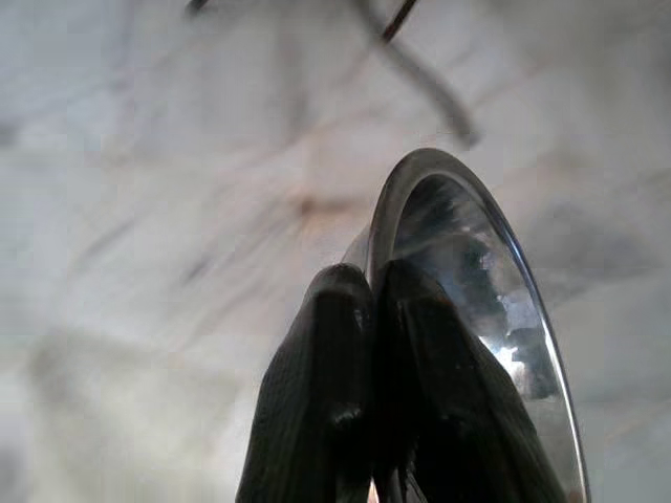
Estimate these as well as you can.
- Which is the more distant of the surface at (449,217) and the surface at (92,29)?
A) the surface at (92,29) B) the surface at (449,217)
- A)
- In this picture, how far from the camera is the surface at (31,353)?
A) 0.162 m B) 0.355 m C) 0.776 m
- C)
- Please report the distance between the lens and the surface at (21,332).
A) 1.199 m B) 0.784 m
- B)
